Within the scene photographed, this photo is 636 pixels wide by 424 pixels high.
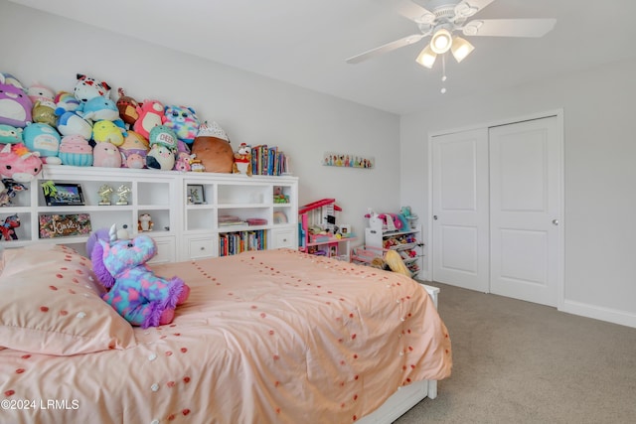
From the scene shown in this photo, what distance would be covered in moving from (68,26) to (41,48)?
0.80 feet

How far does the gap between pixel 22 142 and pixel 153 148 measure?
0.73 meters

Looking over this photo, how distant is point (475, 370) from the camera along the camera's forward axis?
201cm

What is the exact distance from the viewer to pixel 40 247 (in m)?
1.50

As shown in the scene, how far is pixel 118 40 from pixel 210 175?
4.00 feet

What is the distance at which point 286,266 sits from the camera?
2043mm

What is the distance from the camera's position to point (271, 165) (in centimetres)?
291

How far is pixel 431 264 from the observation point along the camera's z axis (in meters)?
4.24

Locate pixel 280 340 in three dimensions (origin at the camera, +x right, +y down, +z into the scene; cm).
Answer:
(-14, 47, 107)

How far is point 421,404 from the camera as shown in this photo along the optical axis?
168 cm

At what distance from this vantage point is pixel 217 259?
7.39 ft

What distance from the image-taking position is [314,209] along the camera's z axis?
3.45 meters

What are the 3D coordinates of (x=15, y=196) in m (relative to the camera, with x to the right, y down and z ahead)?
(-1.98, -0.10, 1.92)

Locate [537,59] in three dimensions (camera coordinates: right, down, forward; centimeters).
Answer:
(201, -141, 269)

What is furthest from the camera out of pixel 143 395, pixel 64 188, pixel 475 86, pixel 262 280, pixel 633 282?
pixel 475 86

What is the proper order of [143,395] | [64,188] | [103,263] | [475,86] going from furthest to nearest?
1. [475,86]
2. [64,188]
3. [103,263]
4. [143,395]

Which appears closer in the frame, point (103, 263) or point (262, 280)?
point (103, 263)

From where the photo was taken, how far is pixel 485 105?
3.60 meters

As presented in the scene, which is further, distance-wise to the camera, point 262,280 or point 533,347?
point 533,347

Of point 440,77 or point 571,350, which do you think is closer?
point 571,350

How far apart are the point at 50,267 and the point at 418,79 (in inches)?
130

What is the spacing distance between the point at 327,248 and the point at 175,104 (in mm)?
2141

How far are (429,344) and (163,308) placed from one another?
1.30m
